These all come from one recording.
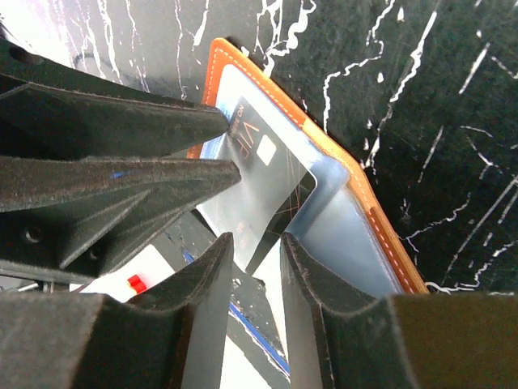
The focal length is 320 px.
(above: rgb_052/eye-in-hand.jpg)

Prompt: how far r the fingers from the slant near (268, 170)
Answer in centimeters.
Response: Around 3.4 cm to the slant near (268, 170).

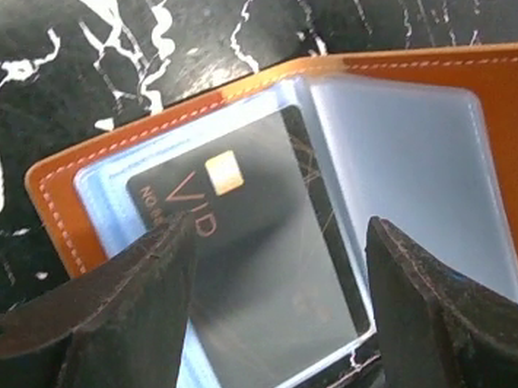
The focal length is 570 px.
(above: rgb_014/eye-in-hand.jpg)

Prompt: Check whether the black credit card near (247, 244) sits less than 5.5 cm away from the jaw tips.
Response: yes

